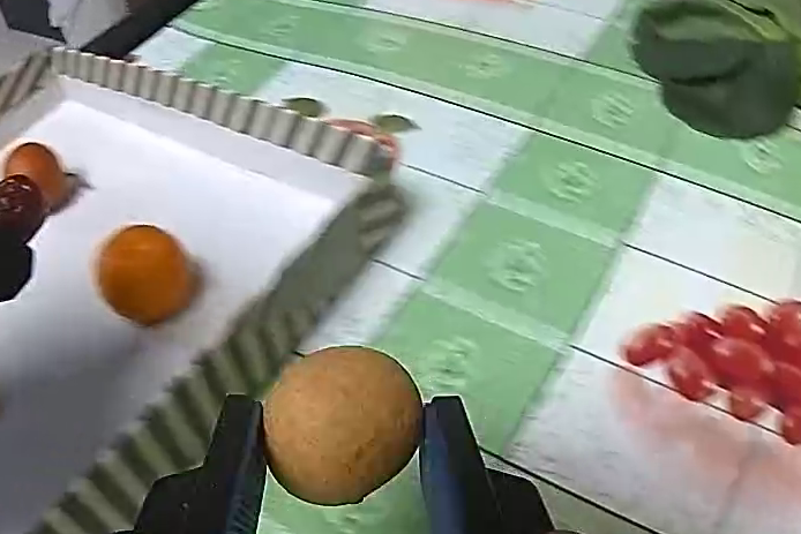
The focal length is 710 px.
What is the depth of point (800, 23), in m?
0.28
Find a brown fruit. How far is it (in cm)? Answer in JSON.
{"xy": [341, 416], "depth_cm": 10.9}
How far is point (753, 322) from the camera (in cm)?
21.0
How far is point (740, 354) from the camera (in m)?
0.20
